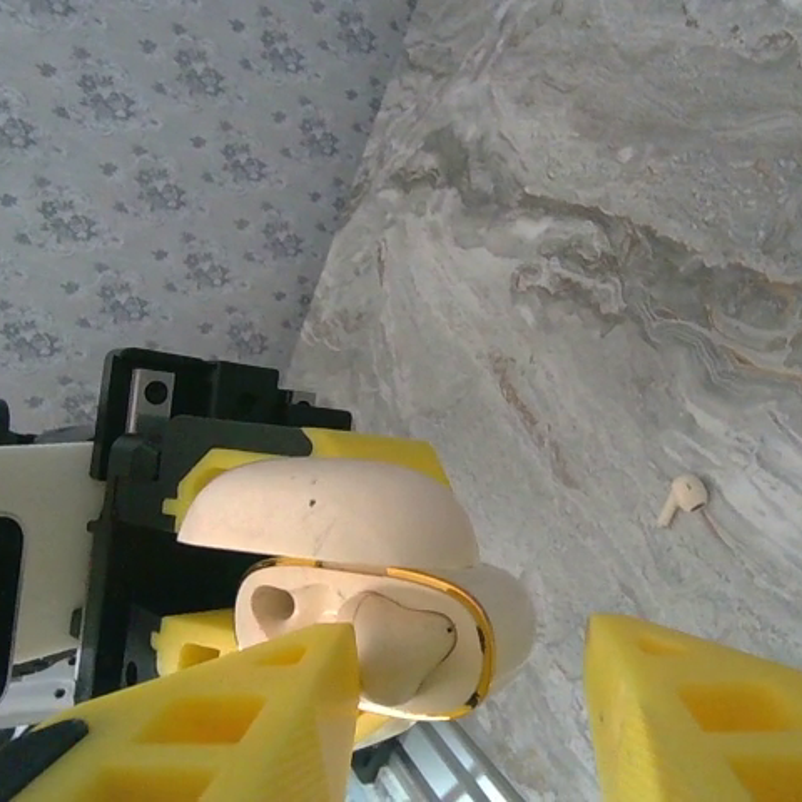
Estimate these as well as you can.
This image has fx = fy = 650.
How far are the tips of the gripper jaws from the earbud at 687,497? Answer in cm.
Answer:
24.6
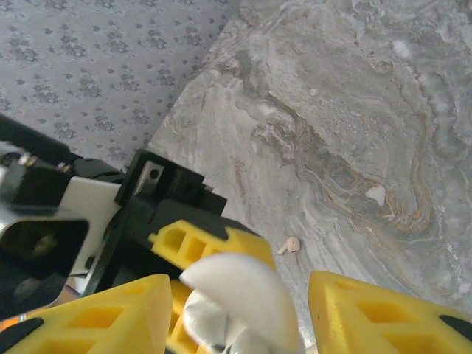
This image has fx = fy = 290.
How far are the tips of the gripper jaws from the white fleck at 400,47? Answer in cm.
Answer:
36.2
